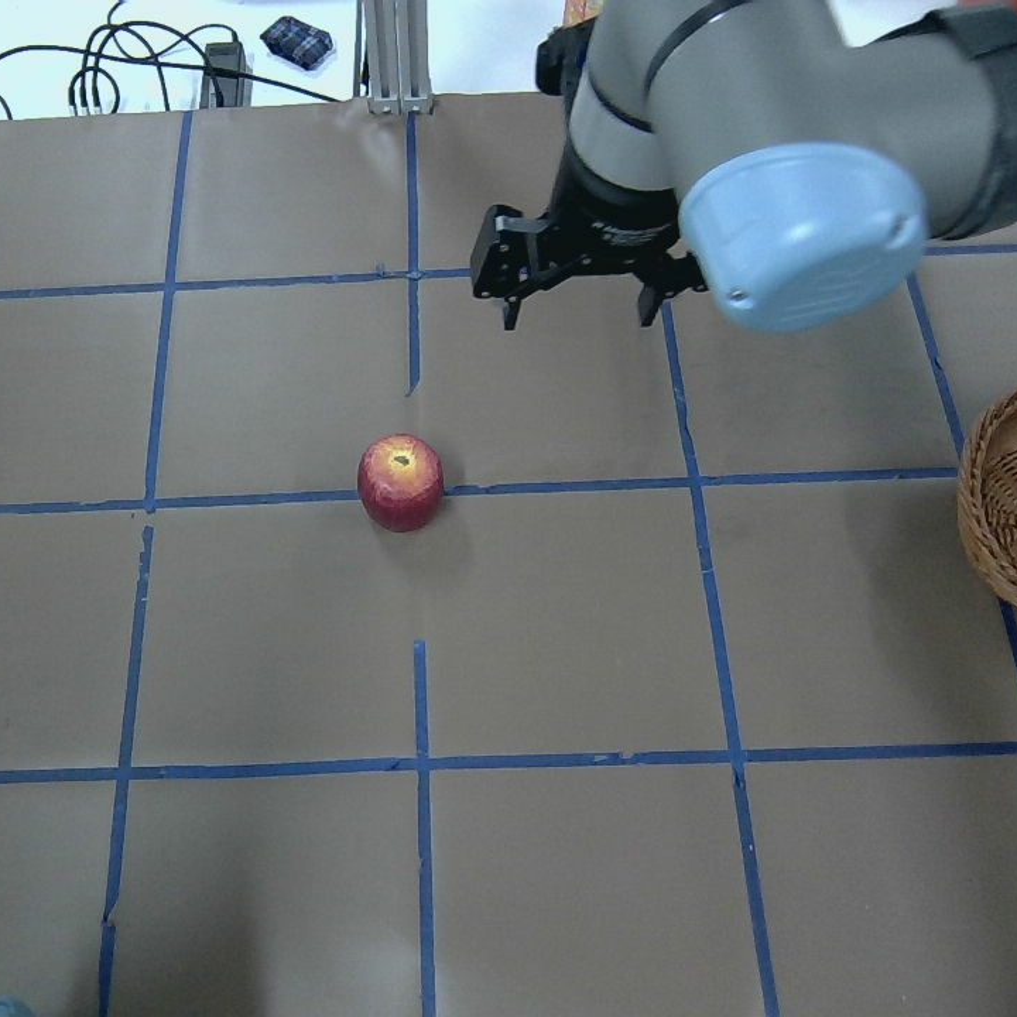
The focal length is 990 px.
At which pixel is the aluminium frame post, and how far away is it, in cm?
(391, 67), 100.7 cm
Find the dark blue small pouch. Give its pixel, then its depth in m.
(300, 44), 1.203 m
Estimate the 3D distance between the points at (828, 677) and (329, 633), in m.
0.408
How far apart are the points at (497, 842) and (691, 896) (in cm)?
14.8
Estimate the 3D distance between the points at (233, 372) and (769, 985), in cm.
67.8
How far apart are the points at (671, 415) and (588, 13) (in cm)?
53.6
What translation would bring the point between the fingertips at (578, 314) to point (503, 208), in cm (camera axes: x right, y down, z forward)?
-6.1, -4.3, -9.5
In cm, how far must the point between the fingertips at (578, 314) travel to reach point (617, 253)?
12.8
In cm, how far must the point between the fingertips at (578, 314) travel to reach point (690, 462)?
27.3
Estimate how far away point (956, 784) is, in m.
0.760
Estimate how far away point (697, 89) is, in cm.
36.8
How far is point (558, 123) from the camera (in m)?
1.049
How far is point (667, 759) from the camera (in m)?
0.775
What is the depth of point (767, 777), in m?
0.768
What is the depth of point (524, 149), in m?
1.041
